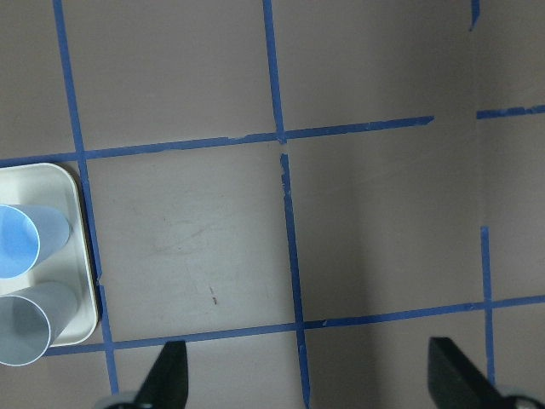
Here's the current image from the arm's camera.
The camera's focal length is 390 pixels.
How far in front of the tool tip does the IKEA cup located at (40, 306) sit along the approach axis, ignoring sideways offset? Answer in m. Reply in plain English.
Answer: I'd say 0.235 m.
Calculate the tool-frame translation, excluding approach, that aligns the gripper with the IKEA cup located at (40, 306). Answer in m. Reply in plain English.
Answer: You'd move 0.255 m to the left and 0.073 m down.
